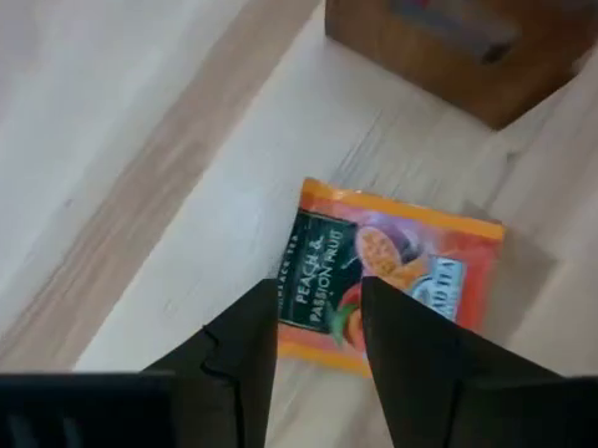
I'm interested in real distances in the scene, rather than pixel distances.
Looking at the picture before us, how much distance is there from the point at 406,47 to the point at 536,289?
9.8cm

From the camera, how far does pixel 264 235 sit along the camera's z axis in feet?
0.509

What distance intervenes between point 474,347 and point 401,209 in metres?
0.087

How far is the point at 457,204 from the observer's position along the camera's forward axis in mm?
153

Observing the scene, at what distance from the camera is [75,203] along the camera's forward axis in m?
0.160

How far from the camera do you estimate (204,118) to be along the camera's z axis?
16.1 cm

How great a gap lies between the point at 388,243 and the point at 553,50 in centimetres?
7.4

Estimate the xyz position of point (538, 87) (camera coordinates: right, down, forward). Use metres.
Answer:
(0.071, -0.040, 0.121)

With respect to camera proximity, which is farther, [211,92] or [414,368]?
[211,92]

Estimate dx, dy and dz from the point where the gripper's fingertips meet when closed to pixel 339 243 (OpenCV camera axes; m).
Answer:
(0.008, -0.013, 0.039)

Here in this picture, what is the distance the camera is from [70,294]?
0.157 m

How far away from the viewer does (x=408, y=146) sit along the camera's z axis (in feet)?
0.513

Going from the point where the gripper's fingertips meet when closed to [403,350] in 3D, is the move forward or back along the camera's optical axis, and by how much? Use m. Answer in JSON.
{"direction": "back", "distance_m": 0.032}

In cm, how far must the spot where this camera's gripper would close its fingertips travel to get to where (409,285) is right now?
4.8

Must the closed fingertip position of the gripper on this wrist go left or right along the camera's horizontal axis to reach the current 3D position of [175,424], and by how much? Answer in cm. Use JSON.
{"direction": "left", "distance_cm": 1.7}

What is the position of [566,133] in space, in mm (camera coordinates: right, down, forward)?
(100, -34, 154)

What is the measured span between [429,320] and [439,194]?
0.086 meters

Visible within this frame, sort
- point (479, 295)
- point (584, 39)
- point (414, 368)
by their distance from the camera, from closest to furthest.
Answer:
1. point (414, 368)
2. point (584, 39)
3. point (479, 295)

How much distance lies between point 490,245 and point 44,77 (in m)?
0.191

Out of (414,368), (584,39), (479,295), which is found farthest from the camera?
(479,295)

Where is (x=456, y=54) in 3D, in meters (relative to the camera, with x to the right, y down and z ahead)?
(0.049, -0.053, 0.127)

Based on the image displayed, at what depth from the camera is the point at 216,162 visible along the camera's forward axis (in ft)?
0.522

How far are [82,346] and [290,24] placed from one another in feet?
0.502

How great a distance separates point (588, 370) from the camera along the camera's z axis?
145 mm

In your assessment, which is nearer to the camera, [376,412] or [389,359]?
[389,359]

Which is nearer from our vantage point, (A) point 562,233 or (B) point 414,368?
(B) point 414,368

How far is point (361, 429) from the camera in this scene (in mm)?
147
